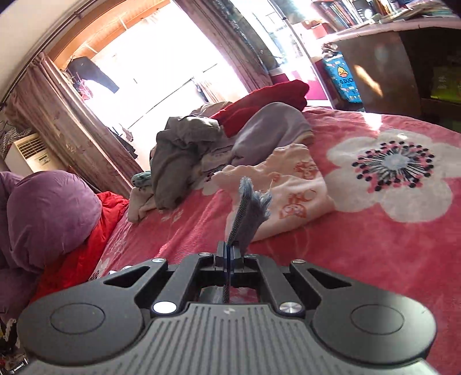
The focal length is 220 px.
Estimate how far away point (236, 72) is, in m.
1.882
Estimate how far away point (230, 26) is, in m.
1.612
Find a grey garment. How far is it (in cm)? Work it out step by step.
Position in the image: (186, 138)
Opposite edges: (153, 194), (200, 117)
Apparent span = √((200 − 153)² + (194 − 117)²) = 90 px
Actual span ≈ 27.3 cm
Distance from the camera = focal length × actual span / apparent span = 220 × 27.3 / 90 = 66.7 cm
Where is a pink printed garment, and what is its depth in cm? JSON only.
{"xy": [290, 173], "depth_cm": 31.8}
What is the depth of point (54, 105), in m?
1.544
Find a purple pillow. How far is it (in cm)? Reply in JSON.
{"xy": [53, 211], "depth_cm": 58.3}
